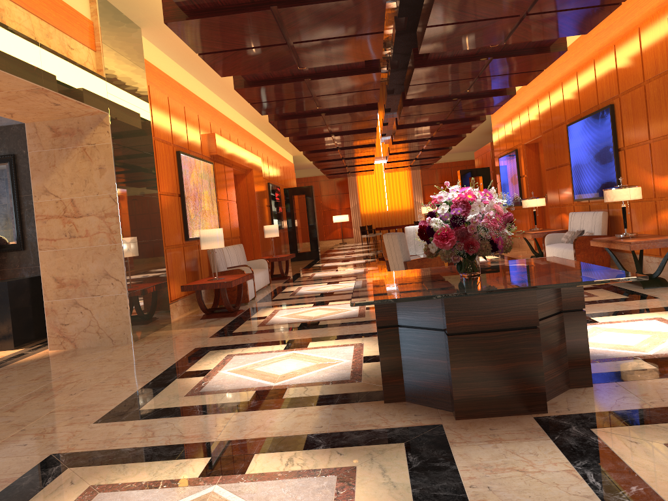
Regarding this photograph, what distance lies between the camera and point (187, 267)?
928cm

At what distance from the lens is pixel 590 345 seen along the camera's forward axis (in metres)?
4.66

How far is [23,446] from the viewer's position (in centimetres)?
359

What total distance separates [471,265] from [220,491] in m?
2.12

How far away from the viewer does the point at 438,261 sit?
7.87 meters

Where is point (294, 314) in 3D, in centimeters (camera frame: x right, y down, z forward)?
(-53, 118, 783)

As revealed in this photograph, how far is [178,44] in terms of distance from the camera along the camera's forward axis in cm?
895

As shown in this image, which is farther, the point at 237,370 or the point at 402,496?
the point at 237,370

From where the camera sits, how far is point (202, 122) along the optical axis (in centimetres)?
1100

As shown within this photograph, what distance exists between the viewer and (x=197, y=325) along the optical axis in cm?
776

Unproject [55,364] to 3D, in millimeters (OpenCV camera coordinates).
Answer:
(-2912, 1437, 6037)

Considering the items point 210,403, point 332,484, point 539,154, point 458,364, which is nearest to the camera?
point 332,484

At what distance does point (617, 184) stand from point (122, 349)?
7.49m

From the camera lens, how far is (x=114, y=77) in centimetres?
707

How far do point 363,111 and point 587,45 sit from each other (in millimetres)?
4074

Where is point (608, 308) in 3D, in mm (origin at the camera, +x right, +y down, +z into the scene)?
(2884, 857, 6077)

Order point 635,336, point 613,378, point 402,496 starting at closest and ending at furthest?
point 402,496
point 613,378
point 635,336

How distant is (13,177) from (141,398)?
5.02 m

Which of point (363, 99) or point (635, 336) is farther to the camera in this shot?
point (363, 99)

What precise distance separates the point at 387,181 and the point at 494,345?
2770cm

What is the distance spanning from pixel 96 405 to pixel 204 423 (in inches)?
46.1

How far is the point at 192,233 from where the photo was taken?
376 inches

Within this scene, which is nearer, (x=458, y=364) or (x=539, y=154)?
(x=458, y=364)
